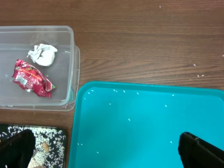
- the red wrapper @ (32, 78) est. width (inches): 2.5
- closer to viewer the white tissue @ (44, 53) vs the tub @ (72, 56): tub
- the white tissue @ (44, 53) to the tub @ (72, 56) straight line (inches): 4.9
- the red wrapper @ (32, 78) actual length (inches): 4.5
